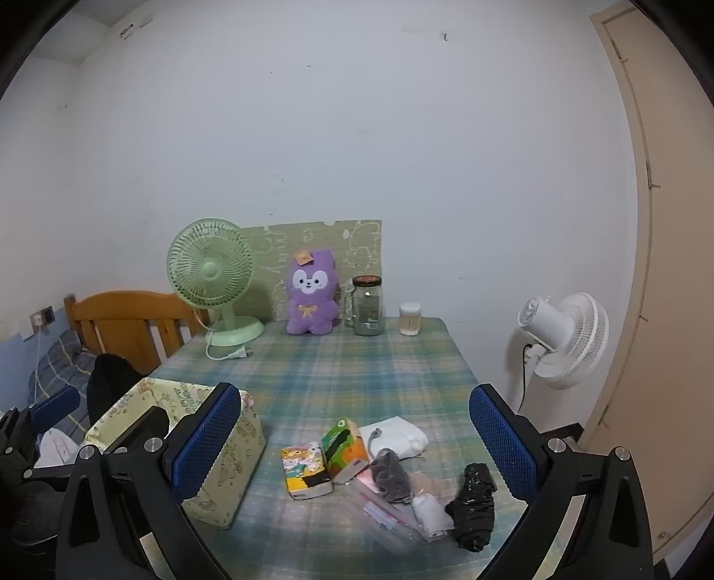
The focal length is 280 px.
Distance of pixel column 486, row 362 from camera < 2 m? yes
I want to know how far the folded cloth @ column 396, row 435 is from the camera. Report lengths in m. approximately 0.324 m
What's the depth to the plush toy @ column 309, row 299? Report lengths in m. approximately 0.680 m
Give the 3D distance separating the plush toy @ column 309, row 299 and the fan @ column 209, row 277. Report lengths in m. approximately 0.252 m
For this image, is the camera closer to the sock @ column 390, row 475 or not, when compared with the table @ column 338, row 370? yes
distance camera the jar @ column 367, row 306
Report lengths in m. approximately 0.667 m
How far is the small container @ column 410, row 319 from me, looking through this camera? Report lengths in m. approximately 0.664 m
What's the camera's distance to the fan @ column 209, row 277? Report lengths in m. approximately 0.547 m
